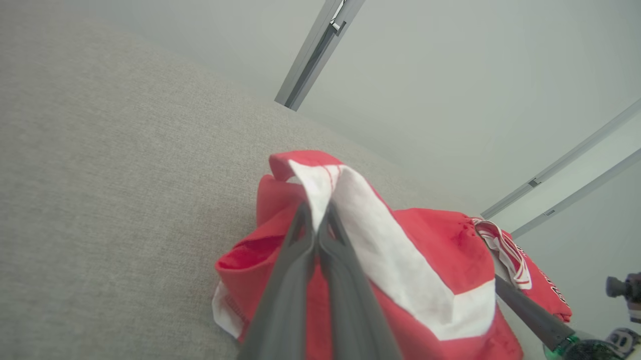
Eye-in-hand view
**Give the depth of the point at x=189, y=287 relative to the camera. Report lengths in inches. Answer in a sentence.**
The point at x=189, y=287 sits 5.1in from the camera.

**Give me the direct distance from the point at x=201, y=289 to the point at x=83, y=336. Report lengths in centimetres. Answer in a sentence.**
The actual distance between the point at x=201, y=289 and the point at x=83, y=336 is close to 4.9cm.

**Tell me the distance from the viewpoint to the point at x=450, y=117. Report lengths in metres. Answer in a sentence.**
The point at x=450, y=117 is at a depth of 0.746m.

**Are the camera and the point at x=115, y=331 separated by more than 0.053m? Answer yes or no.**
Yes.

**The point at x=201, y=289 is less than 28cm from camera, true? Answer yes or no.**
Yes.

